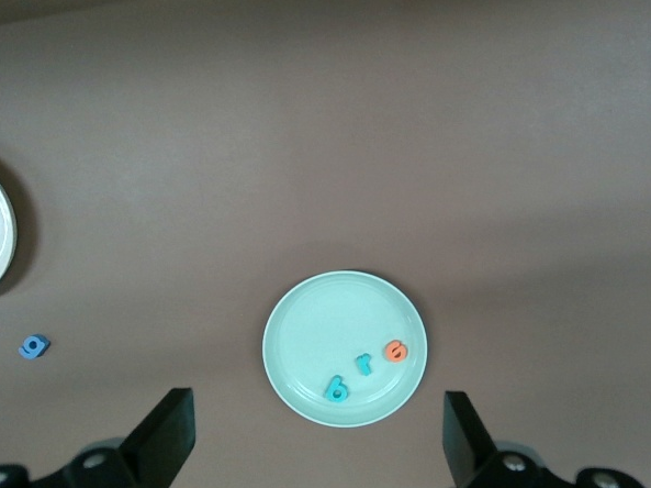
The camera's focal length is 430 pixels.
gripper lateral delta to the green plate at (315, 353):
30mm to the left
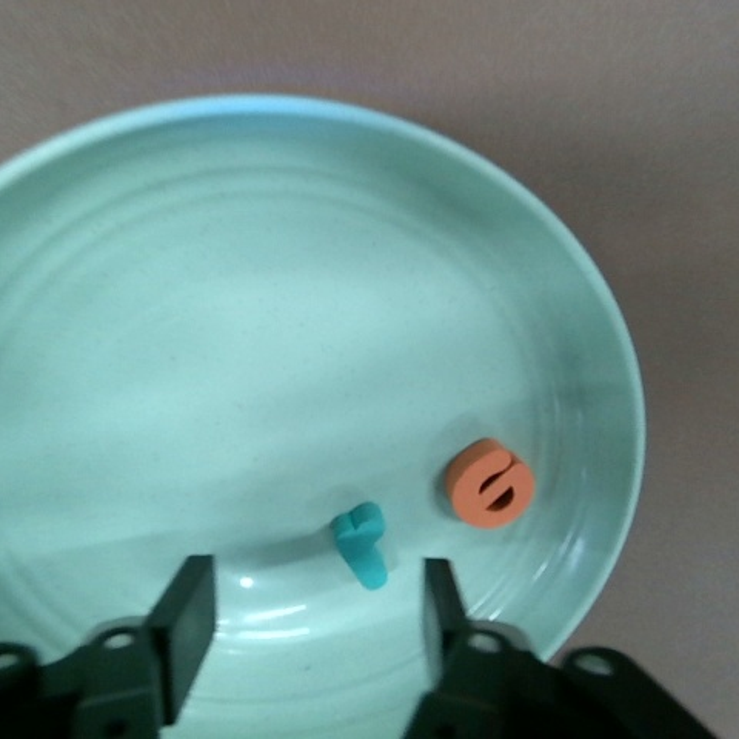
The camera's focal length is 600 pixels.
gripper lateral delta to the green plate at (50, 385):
68mm to the left
